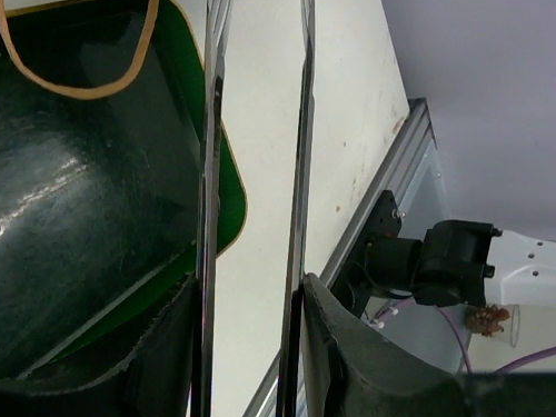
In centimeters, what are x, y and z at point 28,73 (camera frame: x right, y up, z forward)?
(-12.1, 6.5, 20.8)

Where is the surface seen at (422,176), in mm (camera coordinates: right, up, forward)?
(229, 51, 687)

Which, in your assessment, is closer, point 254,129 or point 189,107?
point 189,107

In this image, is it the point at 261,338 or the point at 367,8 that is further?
the point at 367,8

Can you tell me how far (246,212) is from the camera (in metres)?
0.336

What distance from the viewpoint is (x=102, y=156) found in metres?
0.263

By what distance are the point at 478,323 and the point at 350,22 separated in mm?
695

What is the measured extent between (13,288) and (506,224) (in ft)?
2.539

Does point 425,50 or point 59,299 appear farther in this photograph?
point 425,50

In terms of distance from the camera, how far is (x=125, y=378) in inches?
2.64

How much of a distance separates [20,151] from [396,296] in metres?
0.418

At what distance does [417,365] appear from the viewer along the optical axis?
0.253ft

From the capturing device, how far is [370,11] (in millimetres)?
538

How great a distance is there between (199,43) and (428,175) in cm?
50.6

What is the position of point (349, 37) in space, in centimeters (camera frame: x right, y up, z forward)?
(8.3, 19.8, 49.7)

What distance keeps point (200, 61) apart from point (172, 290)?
0.213 m

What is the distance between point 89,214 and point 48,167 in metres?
0.036

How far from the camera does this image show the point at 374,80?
21.82 inches

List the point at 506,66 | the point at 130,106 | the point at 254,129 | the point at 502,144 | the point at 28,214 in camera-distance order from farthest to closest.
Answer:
the point at 502,144, the point at 506,66, the point at 254,129, the point at 130,106, the point at 28,214

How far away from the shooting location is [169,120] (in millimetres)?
302

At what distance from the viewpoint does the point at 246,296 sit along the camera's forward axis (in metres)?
0.380

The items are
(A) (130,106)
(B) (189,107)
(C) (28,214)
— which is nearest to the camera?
(C) (28,214)

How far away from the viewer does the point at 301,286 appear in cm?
13.0
